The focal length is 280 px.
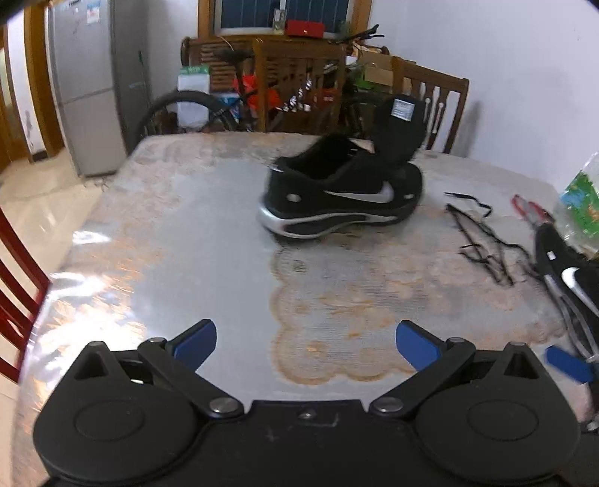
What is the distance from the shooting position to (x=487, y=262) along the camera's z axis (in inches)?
14.37

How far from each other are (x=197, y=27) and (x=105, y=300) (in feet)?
6.815

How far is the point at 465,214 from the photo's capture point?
0.430 metres

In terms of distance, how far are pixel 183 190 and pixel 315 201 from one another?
217 mm

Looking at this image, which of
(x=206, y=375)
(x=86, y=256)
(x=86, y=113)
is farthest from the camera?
(x=86, y=113)

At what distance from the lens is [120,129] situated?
139.5 cm

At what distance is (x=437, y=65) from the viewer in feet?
3.978

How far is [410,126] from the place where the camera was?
0.316m

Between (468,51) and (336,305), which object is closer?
(336,305)

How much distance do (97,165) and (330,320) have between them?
214.6cm

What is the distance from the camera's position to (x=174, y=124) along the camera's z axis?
1.423 metres

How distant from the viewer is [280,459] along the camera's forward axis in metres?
0.042

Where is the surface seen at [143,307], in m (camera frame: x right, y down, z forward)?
(-0.178, 0.056, 0.266)

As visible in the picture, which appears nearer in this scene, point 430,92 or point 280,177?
point 280,177

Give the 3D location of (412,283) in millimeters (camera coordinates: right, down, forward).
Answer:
(130, 34, 326)

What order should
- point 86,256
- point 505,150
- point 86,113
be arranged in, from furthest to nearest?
point 86,113
point 505,150
point 86,256

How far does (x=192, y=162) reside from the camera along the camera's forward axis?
0.447m

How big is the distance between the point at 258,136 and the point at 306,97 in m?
0.771

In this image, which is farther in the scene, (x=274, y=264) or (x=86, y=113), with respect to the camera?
(x=86, y=113)

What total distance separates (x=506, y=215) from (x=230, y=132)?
591mm

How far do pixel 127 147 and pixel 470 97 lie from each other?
6.883 ft

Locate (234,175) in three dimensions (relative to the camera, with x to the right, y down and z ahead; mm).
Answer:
(-116, -130, 429)

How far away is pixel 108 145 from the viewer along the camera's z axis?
146.0 centimetres
